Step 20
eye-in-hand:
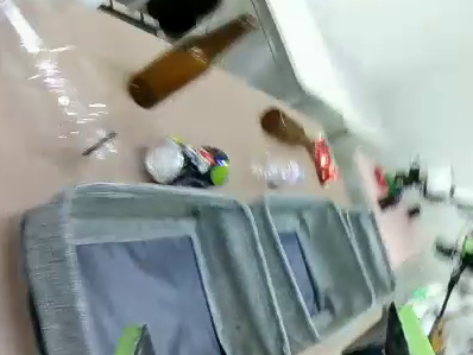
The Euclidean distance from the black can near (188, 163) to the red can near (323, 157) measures 65.5 cm.
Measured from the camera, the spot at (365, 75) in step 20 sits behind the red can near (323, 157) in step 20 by 222.4 cm.
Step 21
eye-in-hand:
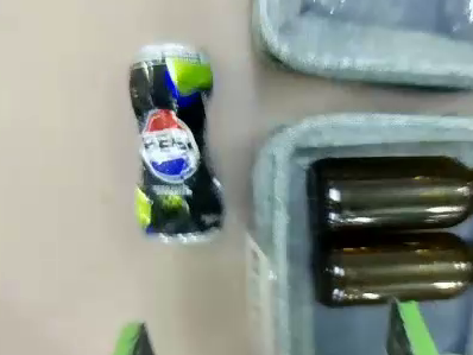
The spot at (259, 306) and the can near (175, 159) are 12.7 cm apart.
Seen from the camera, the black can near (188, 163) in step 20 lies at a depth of 52.9 cm.
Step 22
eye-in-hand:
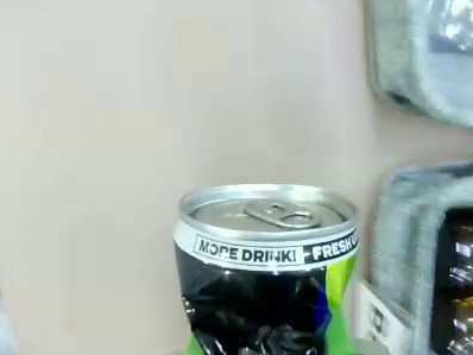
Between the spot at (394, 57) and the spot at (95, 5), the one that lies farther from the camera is the spot at (95, 5).
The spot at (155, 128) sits 29.2 cm from the camera.
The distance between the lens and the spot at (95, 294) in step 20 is 38.4 cm.
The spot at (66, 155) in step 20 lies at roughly 43.0 cm from the camera.
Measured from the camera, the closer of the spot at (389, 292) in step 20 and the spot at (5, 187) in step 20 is the spot at (5, 187) in step 20.
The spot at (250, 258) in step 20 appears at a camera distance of 52.9 cm.
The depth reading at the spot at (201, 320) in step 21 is 35.0 cm.
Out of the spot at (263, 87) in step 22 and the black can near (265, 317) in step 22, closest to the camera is the black can near (265, 317) in step 22.
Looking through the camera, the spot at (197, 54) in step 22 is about 28.0 cm away.
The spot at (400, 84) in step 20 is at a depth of 361.6 cm.
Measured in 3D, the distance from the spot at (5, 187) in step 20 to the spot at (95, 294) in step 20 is 13.1 cm.
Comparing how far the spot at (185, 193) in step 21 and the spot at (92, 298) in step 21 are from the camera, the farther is the spot at (92, 298) in step 21.
